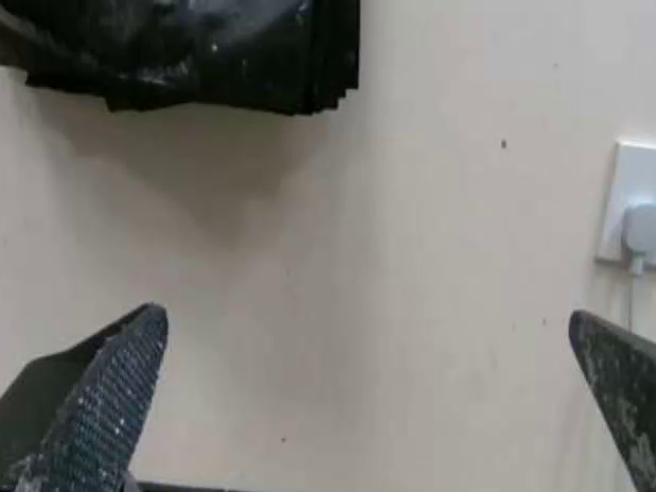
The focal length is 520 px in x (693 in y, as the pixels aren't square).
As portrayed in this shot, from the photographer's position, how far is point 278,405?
30.91 inches

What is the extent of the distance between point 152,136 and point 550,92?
51.4 cm

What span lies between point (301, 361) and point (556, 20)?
0.483 m

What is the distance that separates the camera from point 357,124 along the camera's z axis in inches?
26.43

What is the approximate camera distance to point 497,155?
68.2cm

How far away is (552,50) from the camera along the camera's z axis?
2.081 feet

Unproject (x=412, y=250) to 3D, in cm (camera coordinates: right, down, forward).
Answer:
(11.7, 0.6, 72.6)

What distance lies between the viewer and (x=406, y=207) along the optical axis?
0.707m

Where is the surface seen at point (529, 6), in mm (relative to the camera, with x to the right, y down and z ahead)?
(238, -211, 623)

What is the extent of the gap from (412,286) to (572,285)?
0.724 feet

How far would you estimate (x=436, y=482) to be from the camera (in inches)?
32.08

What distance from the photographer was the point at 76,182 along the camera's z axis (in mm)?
722

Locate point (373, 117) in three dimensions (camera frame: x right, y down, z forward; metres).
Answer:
(0.057, -0.122, 0.669)

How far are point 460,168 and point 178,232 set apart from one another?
1.292 feet

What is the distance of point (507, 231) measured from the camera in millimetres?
709

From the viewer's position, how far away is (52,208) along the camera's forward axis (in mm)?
736

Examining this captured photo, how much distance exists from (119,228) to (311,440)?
37.0cm

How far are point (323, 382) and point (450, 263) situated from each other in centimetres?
23.5
